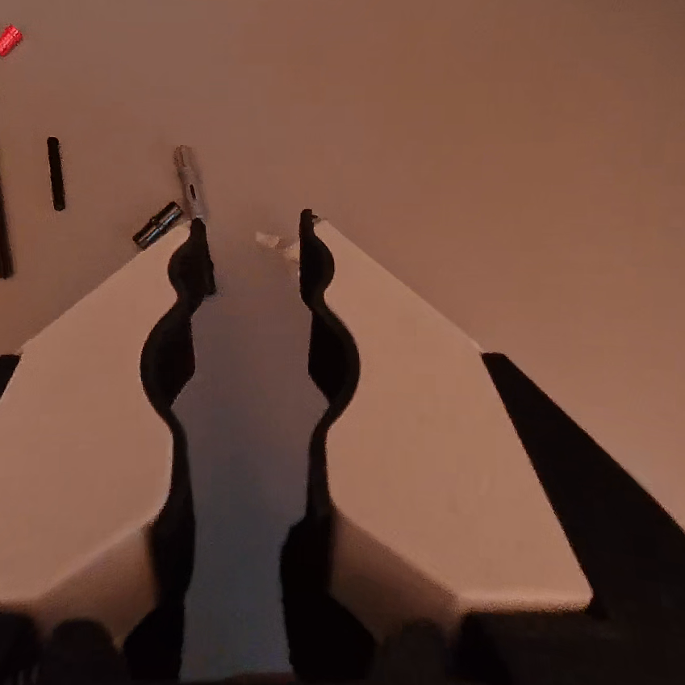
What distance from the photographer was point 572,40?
0.191 meters

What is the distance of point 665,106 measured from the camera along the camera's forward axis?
0.187 m

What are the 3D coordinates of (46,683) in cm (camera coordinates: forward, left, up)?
(5.7, 2.6, -3.0)

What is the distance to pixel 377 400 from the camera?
3.49 inches

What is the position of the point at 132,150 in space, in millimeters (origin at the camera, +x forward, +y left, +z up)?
(185, 64, 59)

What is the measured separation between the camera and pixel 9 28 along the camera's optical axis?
189 millimetres

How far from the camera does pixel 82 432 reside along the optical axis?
0.078 metres

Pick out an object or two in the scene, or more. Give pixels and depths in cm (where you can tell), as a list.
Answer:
- black pin (156, 224)
- grey connector (190, 176): 17.9 cm
- short black axle (56, 173): 18.0 cm

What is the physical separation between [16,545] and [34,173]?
0.498ft

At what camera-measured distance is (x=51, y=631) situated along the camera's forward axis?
0.062m

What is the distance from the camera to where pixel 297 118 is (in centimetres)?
18.7

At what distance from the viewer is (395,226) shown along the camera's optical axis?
180mm
